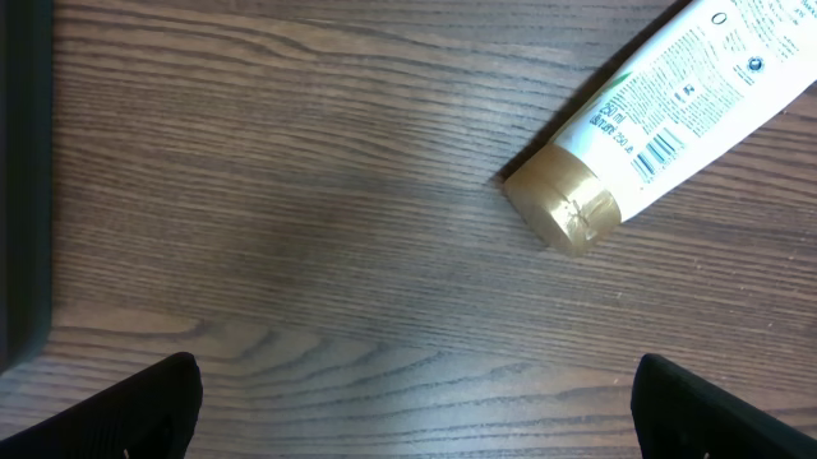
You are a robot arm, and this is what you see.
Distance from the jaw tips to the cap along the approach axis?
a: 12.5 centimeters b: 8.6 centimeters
b
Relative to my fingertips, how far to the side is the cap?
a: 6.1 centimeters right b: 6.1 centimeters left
a
